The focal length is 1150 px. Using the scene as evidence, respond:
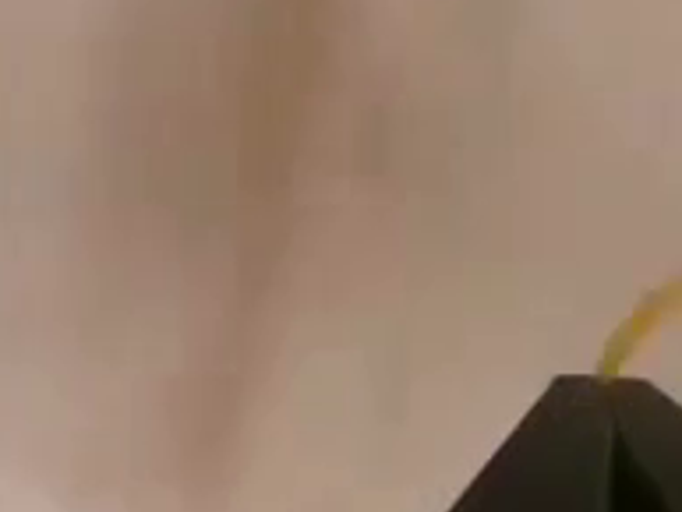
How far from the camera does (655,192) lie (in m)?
0.131

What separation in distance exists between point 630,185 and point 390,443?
4.2cm

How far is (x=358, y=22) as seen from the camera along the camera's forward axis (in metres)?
0.126

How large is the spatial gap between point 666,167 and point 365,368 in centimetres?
4.3

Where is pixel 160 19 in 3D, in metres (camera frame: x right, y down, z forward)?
(-0.018, -0.025, 0.125)

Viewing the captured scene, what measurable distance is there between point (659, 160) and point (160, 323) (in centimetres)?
6.0

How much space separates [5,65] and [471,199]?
5.2 centimetres

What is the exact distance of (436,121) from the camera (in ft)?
0.422

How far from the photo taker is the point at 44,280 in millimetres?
133

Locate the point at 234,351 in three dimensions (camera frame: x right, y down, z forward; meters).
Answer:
(-0.012, 0.011, 0.136)

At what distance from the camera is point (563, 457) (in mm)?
84

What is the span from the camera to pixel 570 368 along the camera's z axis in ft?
0.451

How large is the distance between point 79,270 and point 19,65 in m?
0.023

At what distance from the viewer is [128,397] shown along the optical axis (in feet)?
0.451

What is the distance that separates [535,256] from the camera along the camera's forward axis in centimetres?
13.3

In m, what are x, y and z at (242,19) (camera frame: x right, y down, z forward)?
(-0.010, -0.026, 0.125)

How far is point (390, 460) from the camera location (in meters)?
0.140
